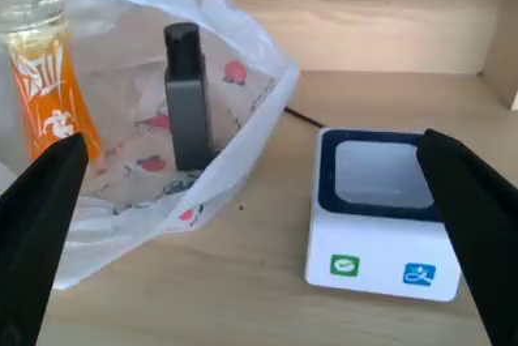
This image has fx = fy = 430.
If the wrist rolled 180 degrees so the camera is upside down, would the drink bottle near <42, 72> show up to the right or left of the pump bottle near <187, 105>?
Options: left | right

right

Should a centred tool travel away from or towards the right side of the frame to grab the drink bottle near <42, 72>?
Options: away from | towards

away from

